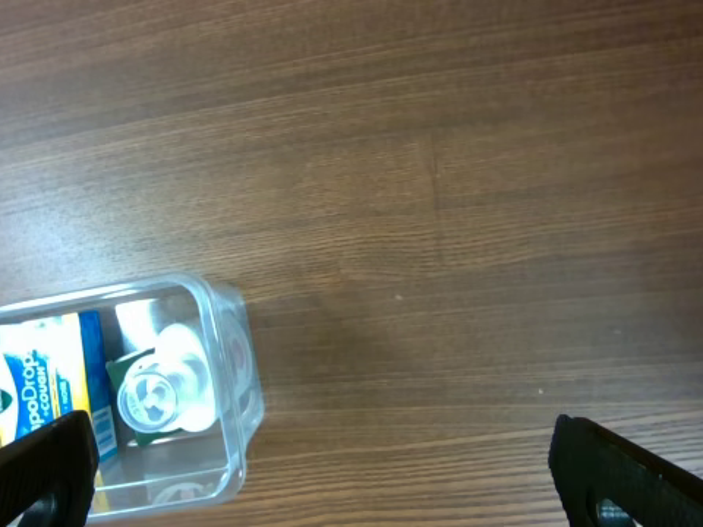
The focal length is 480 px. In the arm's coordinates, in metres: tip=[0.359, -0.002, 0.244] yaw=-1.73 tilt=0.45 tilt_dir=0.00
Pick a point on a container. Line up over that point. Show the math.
Container: at (191, 403)
Spot straight below the gripper: (364, 316)
Error right in the picture ≈ -0.119 m
Error up in the picture ≈ -0.060 m
Picture right, in the arm's axes = (cos(yaw), sin(yaw)) = (cos(-1.73), sin(-1.73)) = (-0.159, -0.987)
Picture up, in the arm's axes = (-sin(yaw), cos(yaw)) = (0.987, -0.159)
Move = error right × picture right + error up × picture up = -0.119 × (-0.159, -0.987) + (-0.060) × (0.987, -0.159) = (-0.040, 0.127) m
Target = tip + move = (0.359, -0.002) + (-0.040, 0.127) = (0.319, 0.125) m
Distance to move = √((-0.040)² + 0.127²) = 0.133 m
Lined up to begin with (within 0.02 m)? 0.133 ≥ 0.02, so no
